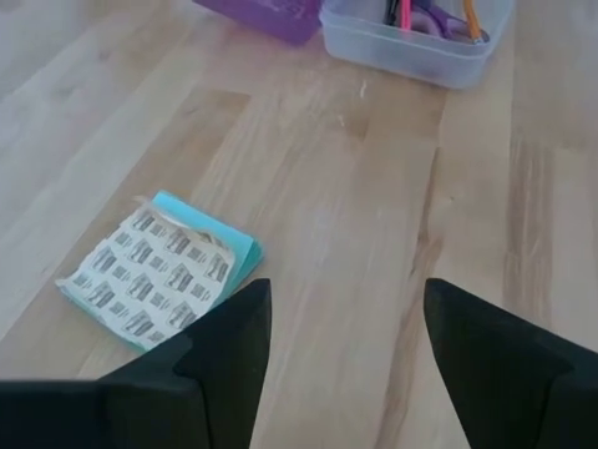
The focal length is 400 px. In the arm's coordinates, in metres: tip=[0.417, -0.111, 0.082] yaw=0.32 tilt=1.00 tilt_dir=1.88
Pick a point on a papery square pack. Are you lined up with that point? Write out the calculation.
Papery square pack: at (155, 267)
Going straight down, the gripper lands at: (335, 392)
Offset right in the picture ~ -0.092 m
Offset up in the picture ~ 0.059 m
Picture right, in the arm's axes = (cos(yaw), sin(yaw)) = (cos(0.32), sin(0.32)) = (0.949, 0.315)
Picture up, in the arm's axes = (-sin(yaw), cos(yaw)) = (-0.315, 0.949)
Move = offset right * picture right + offset up * picture up = -0.092 * (0.949, 0.315) + 0.059 * (-0.315, 0.949) = (-0.106, 0.027) m
Target = tip + move = (0.417, -0.111) + (-0.106, 0.027) = (0.311, -0.084) m
Length of the move = sqrt((-0.106)**2 + 0.027**2) = 0.109 m
Lined up (within 0.02 m)? 0.109 >= 0.02, so no
